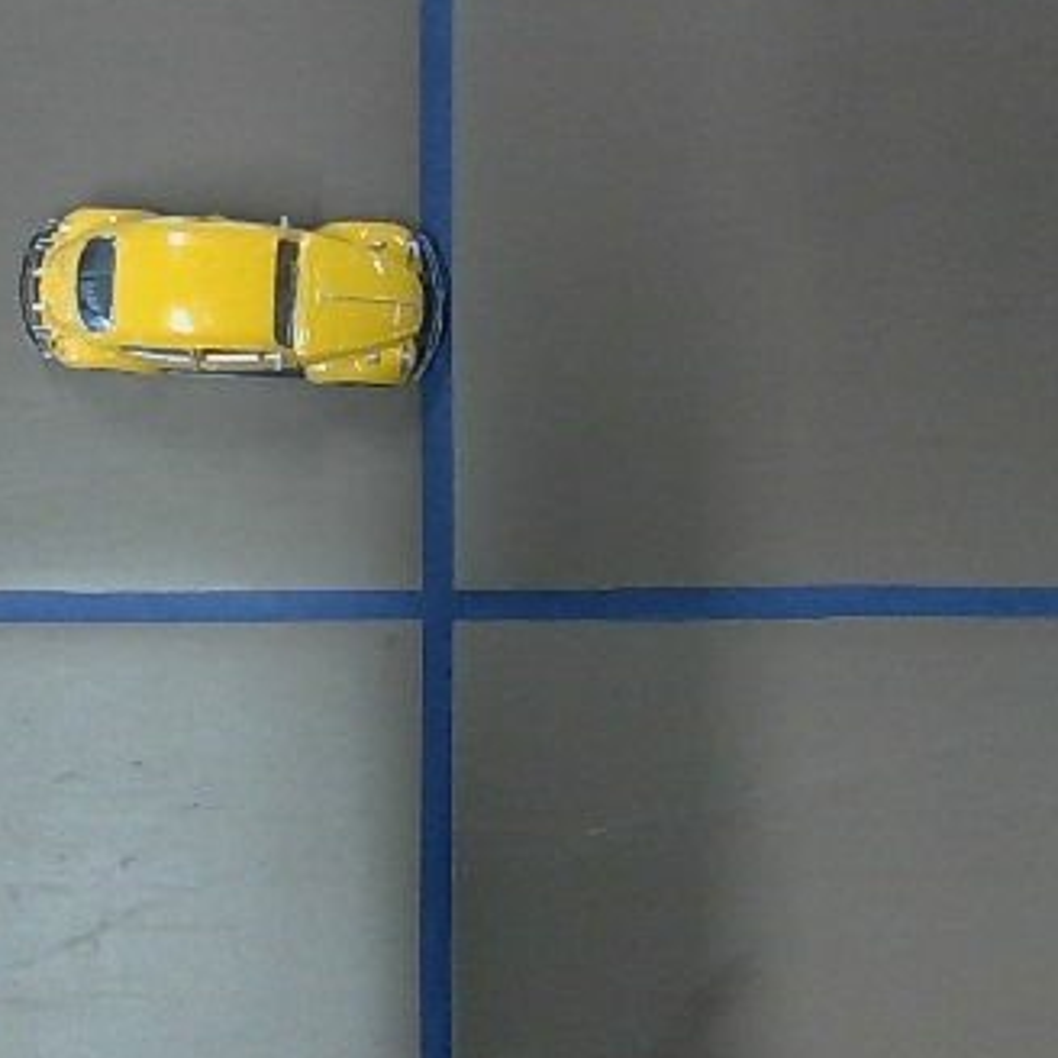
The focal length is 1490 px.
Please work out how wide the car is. Around 4.4 cm.
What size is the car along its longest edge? Around 13.0 cm.
